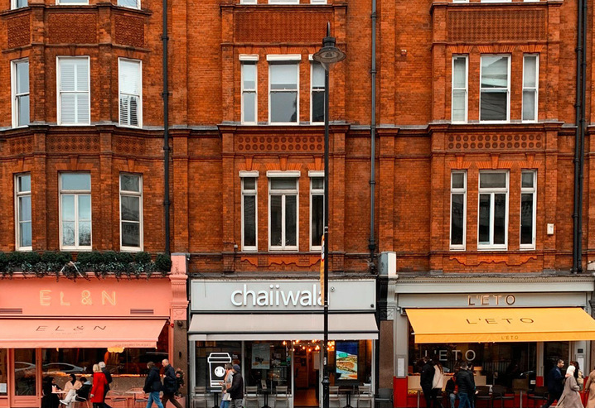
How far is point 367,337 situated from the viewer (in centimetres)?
1447

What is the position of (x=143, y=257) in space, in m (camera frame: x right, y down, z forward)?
(-4.31, 1.51, 14.69)

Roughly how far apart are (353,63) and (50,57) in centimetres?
862

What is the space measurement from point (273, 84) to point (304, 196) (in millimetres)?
3437

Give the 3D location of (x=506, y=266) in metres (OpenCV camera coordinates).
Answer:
(6.01, 1.79, 15.31)

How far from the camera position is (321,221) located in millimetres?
15524

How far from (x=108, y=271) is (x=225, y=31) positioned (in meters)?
7.55

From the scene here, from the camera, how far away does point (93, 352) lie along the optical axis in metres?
15.2

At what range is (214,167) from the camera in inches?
609

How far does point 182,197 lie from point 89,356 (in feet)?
17.6

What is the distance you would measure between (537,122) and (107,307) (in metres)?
13.3

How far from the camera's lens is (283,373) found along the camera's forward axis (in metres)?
15.2

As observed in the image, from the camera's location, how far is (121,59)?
15015 mm

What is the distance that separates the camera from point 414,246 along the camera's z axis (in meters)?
15.5

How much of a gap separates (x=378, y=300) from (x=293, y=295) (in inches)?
94.6

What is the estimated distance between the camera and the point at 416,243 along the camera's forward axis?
15.5 meters

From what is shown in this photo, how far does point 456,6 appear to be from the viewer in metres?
15.1

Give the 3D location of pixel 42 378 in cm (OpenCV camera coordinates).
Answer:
(-737, 506, 1507)
